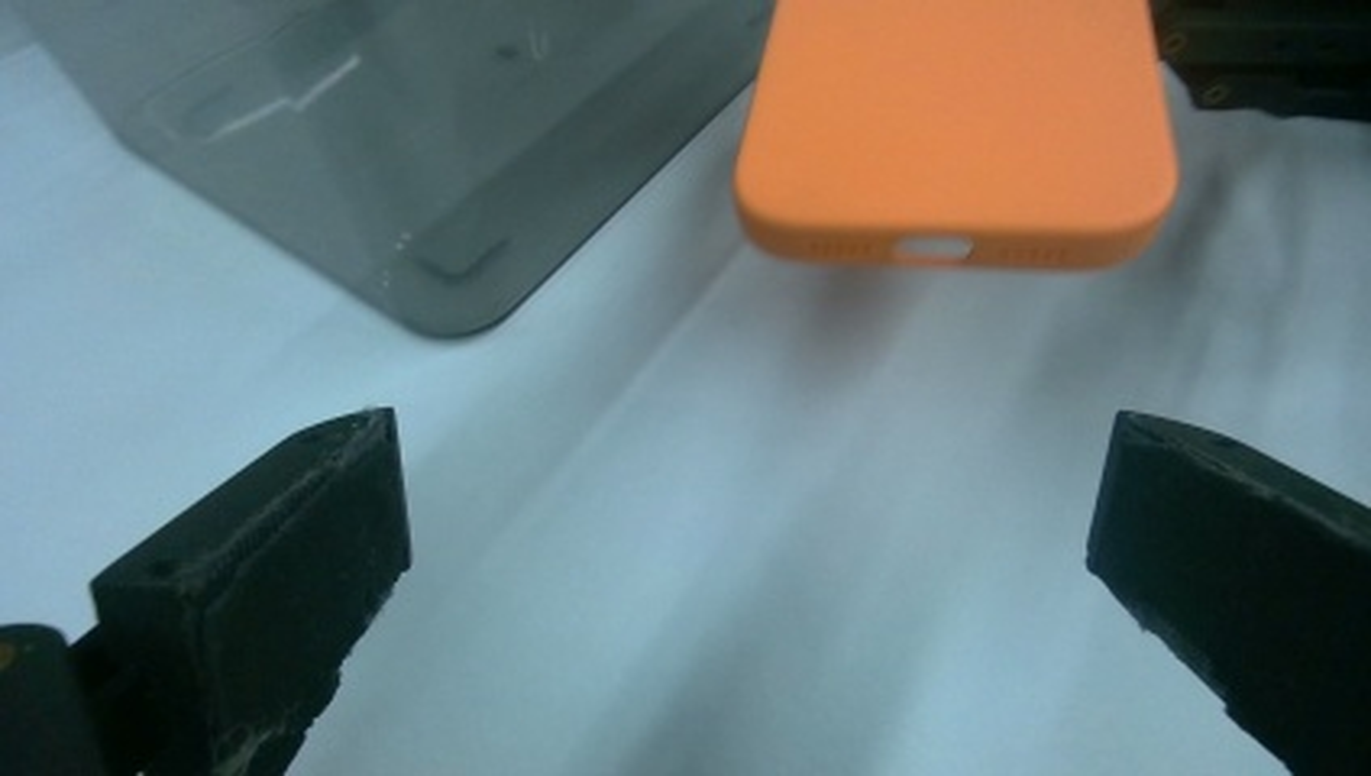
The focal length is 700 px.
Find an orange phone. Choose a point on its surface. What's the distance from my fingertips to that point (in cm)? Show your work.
Where the fingertips would meet: at (745, 435), depth ≈ 11.4 cm
Orange phone: at (958, 130), depth ≈ 12.6 cm
Forward = object depth - fingertip depth = 12.6 - 11.4 = 1.2 cm
Right of the fingertips ≈ 4.0 cm
Down from the fingertips ≈ -5.4 cm
Total distance = √(forward² + right² + down²) = √(1.2² + 4.0² + (-5.4)²) = 6.8 cm
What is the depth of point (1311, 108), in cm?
16.9
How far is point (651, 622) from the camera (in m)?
0.16
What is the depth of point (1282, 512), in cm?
6.4
